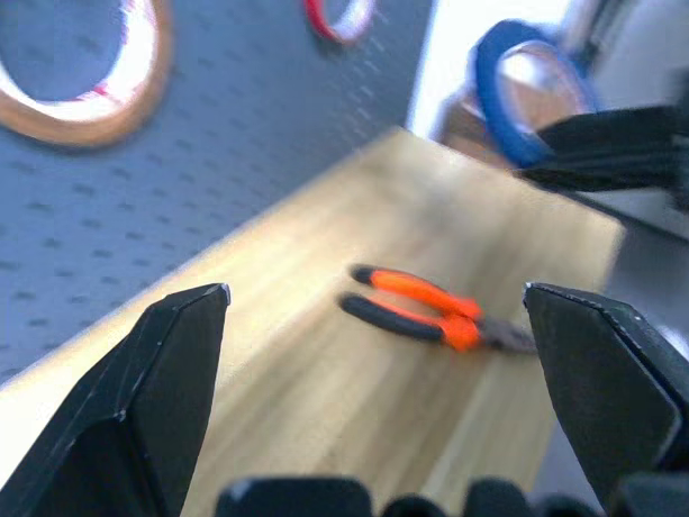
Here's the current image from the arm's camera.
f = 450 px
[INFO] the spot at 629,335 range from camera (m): 0.073
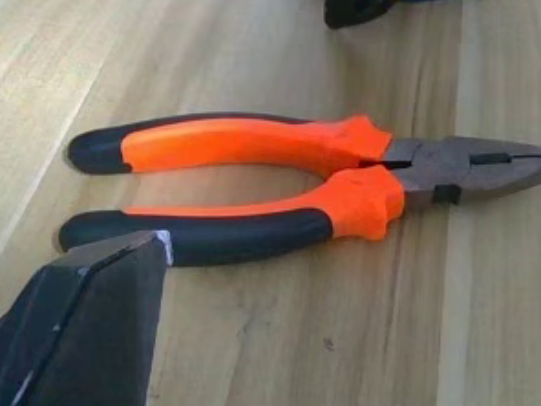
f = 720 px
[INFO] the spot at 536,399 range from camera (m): 0.194
